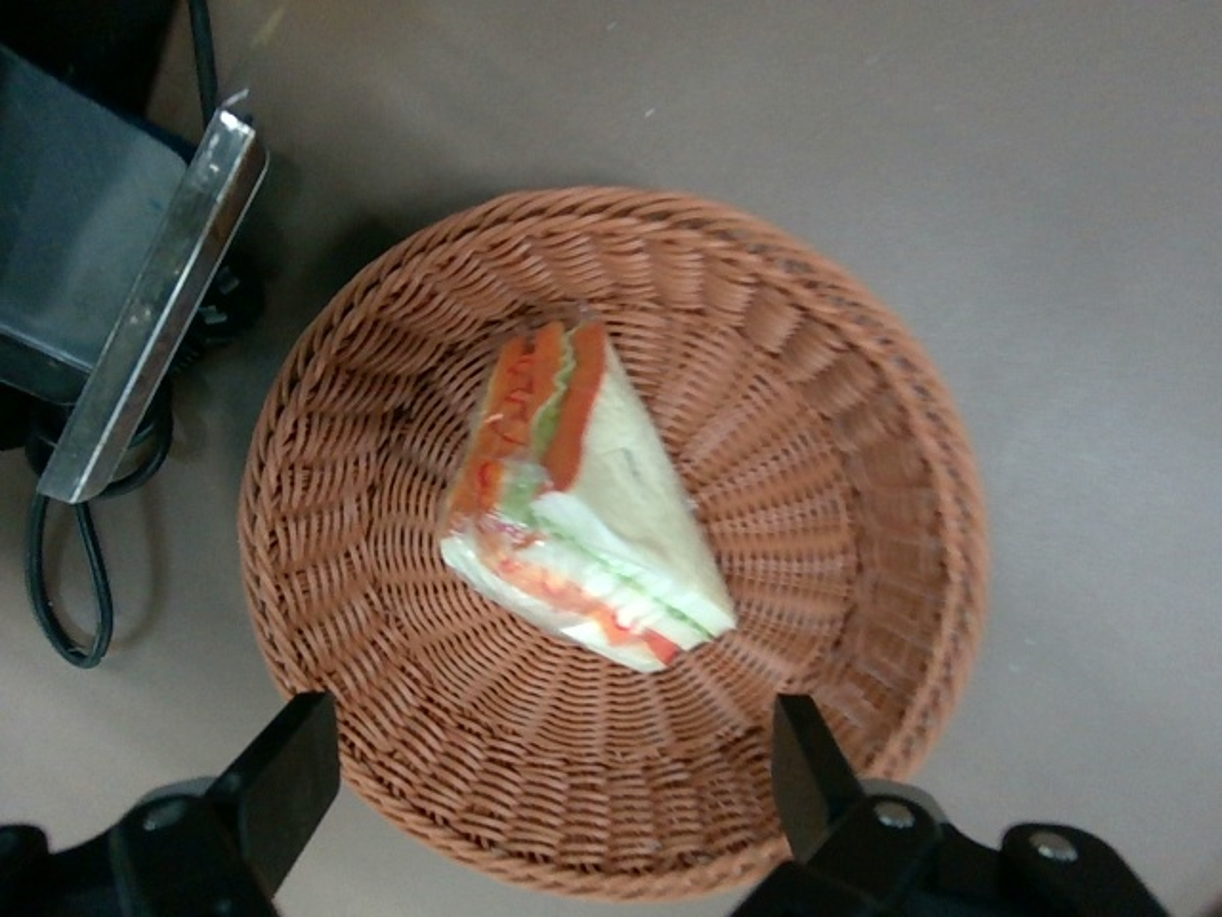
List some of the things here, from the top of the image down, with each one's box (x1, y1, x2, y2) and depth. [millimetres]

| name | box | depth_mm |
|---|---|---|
| brown wicker basket | [241, 189, 987, 900] | 311 |
| wrapped sandwich | [441, 323, 735, 672] | 203 |

